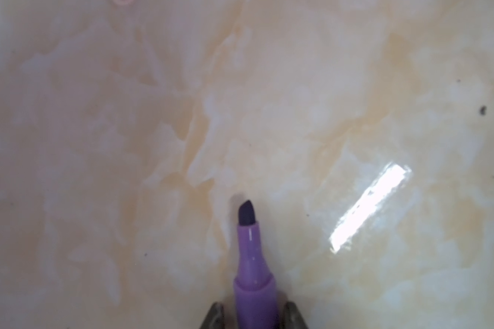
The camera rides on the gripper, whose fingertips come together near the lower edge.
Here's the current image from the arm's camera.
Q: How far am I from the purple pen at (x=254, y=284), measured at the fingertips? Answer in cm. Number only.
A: 1.9
